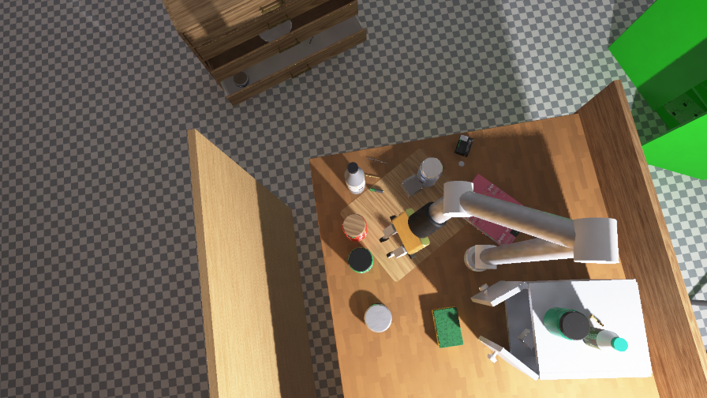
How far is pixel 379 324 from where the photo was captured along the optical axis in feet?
4.11

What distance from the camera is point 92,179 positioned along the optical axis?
7.769 feet

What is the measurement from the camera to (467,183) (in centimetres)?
85.0

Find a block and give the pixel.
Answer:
[411,185]

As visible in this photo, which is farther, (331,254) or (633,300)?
(331,254)

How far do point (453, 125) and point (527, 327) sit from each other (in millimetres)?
1347

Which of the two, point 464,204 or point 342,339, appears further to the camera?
point 342,339

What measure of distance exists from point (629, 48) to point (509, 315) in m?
1.84

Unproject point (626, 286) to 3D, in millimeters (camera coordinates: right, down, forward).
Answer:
(705, 225, 1057)

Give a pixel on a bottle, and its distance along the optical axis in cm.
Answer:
[354,178], 120.5 cm

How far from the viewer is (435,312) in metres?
1.25

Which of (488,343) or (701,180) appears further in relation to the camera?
(701,180)

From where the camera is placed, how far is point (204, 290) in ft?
3.17

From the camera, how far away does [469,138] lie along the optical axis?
1.36 m

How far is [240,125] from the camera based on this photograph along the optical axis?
2.39m

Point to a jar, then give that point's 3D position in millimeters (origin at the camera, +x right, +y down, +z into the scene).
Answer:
(566, 324), at (495, 290, 950)

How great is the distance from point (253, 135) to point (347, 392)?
5.173 ft

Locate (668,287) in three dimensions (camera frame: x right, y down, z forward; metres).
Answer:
(0.844, 0.236, 1.097)

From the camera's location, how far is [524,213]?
734 millimetres

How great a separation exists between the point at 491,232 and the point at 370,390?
0.61m
